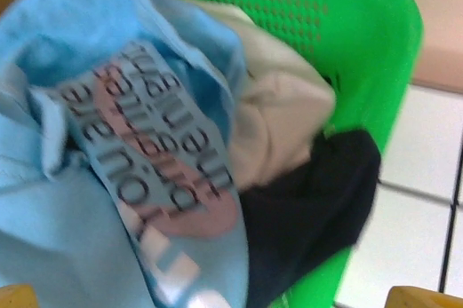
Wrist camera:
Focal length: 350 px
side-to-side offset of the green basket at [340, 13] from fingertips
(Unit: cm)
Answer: Close to 9.2cm to the right.
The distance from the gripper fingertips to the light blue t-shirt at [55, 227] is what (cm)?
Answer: It measures 7.9cm.
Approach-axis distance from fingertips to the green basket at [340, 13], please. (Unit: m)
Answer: 0.201m.
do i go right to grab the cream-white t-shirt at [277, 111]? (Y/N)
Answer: Y
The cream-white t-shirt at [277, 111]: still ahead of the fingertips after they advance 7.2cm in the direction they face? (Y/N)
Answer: Y
